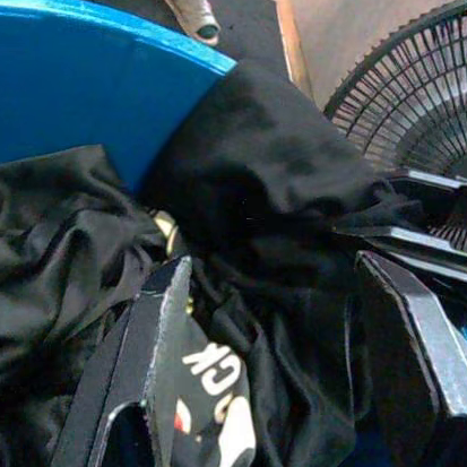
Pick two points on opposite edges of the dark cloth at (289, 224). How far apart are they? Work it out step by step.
Real size ≈ 17.9 cm
Endpoints: (232, 71), (360, 413)
Size in pixels = √((360 − 232)² + (413 − 71)²) = 365 px
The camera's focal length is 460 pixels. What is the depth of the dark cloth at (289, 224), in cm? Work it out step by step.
Depth = focal length × real size / size in pixels = 460 × 17.9 / 365 = 22.6 cm
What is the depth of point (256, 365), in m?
0.21
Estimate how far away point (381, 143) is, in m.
0.44
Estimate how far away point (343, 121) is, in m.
0.44
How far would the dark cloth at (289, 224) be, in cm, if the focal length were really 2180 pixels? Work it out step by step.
Depth = focal length × real size / size in pixels = 2180 × 17.9 / 365 = 106.9 cm
